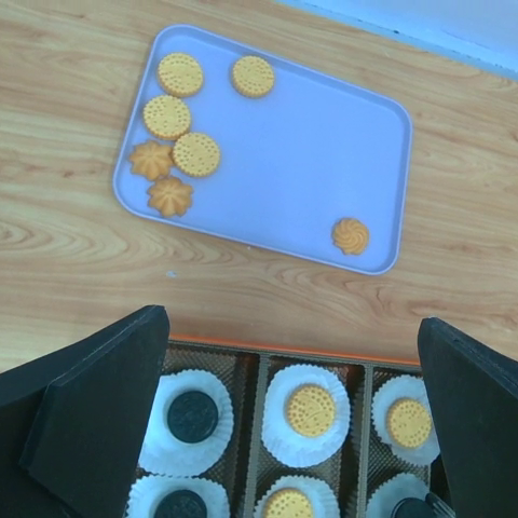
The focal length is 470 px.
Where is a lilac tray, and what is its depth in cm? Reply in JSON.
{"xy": [314, 140], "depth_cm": 52.8}
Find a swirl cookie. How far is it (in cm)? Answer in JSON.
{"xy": [350, 231], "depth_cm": 50.9}
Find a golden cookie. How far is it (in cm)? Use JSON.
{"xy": [165, 112], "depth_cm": 47.2}
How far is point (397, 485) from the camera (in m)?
0.453
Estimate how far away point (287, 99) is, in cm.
52.8
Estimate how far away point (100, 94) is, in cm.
46.6
